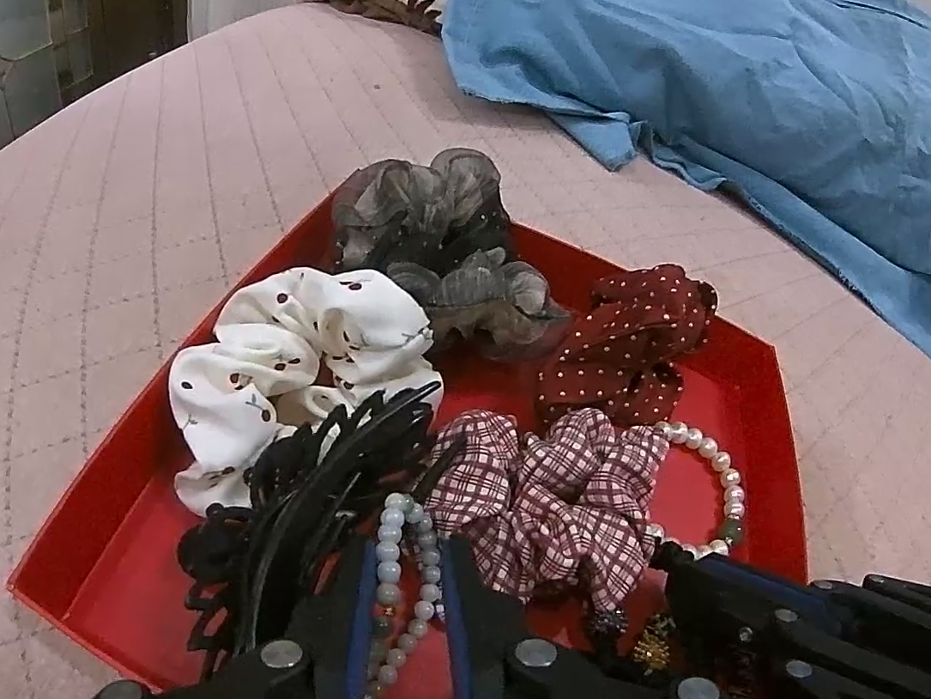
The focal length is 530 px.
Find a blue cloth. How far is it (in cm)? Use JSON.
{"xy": [674, 31], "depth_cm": 35.7}
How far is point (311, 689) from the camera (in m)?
0.075
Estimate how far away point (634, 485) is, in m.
0.158
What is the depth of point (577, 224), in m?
0.316
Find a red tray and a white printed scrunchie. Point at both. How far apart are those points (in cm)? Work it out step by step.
Red tray: at (103, 574), depth ≈ 14.0 cm
White printed scrunchie: at (241, 392), depth ≈ 14.4 cm
Gap across the image ≈ 7.4 cm
Depth gap = 14.4 - 14.0 = 0.4 cm
Distance = √(gap across the image² + depth gap²) = √(7.4² + 0.4²) = 7.4 cm
